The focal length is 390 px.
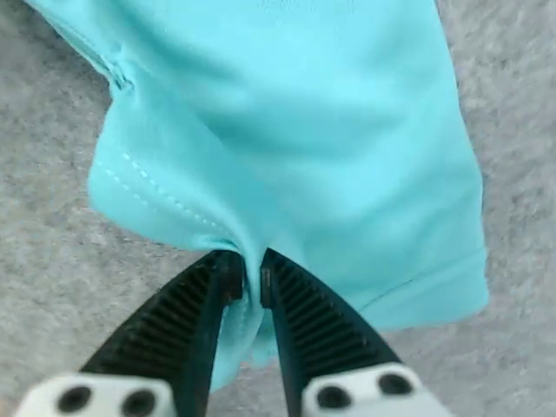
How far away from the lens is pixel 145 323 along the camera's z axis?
0.306 feet

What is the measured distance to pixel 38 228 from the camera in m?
0.176

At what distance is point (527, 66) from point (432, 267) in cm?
9.7

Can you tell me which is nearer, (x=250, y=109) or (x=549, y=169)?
(x=250, y=109)

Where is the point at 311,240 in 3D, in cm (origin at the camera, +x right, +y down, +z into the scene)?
(1.7, 1.7, 17.8)

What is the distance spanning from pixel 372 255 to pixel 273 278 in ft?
0.267

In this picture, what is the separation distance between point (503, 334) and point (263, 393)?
142mm

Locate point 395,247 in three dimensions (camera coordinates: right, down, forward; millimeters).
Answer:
(57, 20, 183)

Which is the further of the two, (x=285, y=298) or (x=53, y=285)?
(x=53, y=285)

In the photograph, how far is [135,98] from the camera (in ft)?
0.439

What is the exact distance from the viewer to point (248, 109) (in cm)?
15.6

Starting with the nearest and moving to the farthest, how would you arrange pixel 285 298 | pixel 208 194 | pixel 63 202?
1. pixel 285 298
2. pixel 208 194
3. pixel 63 202

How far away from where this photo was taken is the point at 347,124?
0.161 metres

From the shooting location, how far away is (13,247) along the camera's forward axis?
0.178 m

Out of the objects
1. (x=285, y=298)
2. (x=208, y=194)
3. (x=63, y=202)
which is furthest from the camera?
(x=63, y=202)

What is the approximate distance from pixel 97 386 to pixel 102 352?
12 millimetres

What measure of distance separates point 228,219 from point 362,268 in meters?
0.078

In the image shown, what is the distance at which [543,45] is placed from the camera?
0.164 meters

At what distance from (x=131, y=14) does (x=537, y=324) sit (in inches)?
10.23

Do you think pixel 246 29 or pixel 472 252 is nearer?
pixel 246 29

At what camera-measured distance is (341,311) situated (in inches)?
3.88

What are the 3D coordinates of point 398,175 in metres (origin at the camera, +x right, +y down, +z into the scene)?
(0.054, -0.012, 0.170)

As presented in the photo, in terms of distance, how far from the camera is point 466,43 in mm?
161
